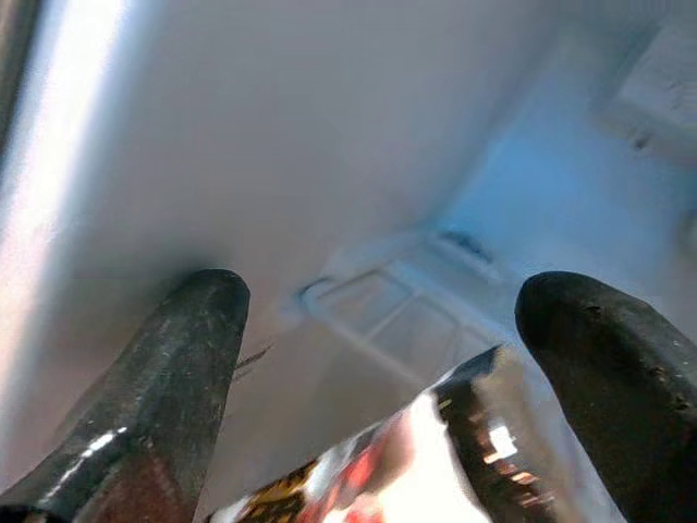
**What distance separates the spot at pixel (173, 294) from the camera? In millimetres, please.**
It's about 80 millimetres away.

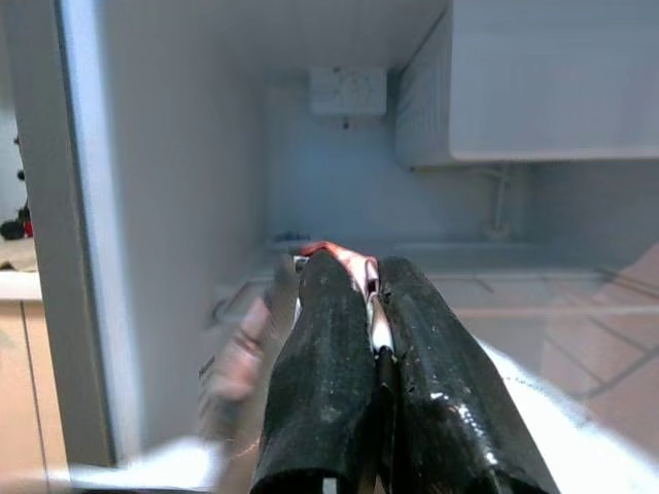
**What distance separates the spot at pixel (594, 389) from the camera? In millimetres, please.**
It's about 354 millimetres away.

